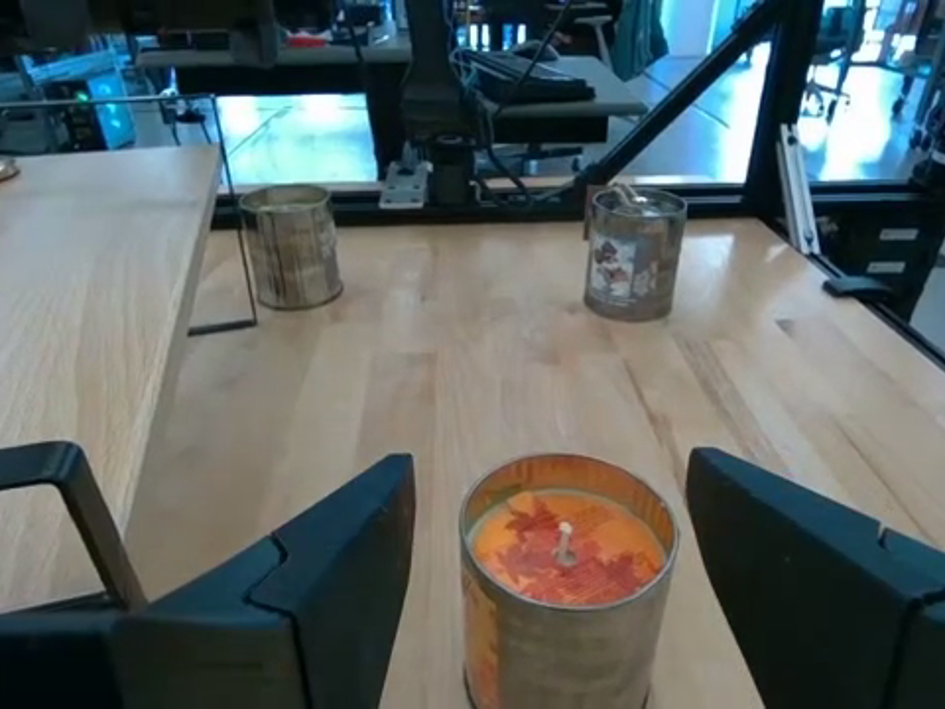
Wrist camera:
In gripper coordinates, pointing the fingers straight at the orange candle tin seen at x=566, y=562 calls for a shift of 0.7 inches right and 3.6 inches down.
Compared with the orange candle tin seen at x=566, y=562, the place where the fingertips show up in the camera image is higher.
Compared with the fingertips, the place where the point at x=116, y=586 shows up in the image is lower.
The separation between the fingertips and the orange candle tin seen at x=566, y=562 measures 5.2 inches.
